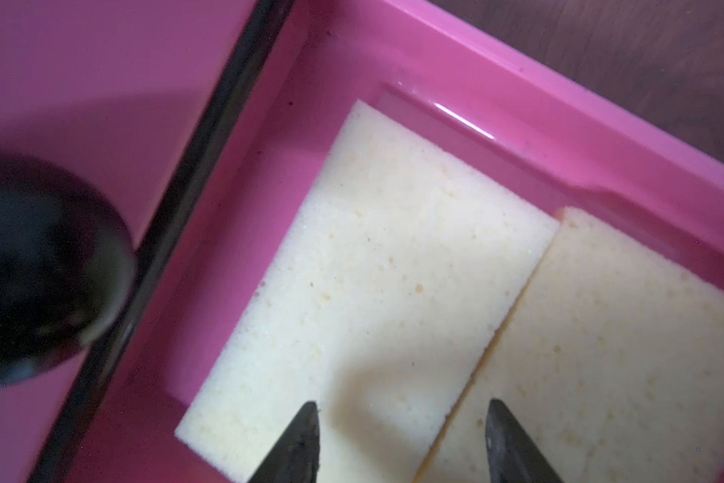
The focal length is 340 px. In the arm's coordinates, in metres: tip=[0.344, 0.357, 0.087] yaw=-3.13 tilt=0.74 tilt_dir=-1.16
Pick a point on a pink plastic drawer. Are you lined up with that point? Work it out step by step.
Pink plastic drawer: pixel (589, 155)
Spot straight below the gripper: (413, 414)
Gap right in the picture ~ 0.055 m
Gap up in the picture ~ 0.072 m
Picture right, in the arm's axes = (cos(yaw), sin(yaw)) = (cos(-3.13), sin(-3.13)) = (-1.000, -0.012)
Picture up, in the arm's axes = (-sin(yaw), cos(yaw)) = (0.012, -1.000)
Move = gap right * picture right + gap up * picture up = 0.055 * (-1.000, -0.012) + 0.072 * (0.012, -1.000) = (-0.054, -0.073) m
Goal = tip + move = (0.344, 0.357) + (-0.054, -0.073) = (0.290, 0.284) m
Length of the move = sqrt((-0.054)**2 + (-0.073)**2) = 0.091 m
Lined up (within 0.02 m)? 0.091 >= 0.02, so no
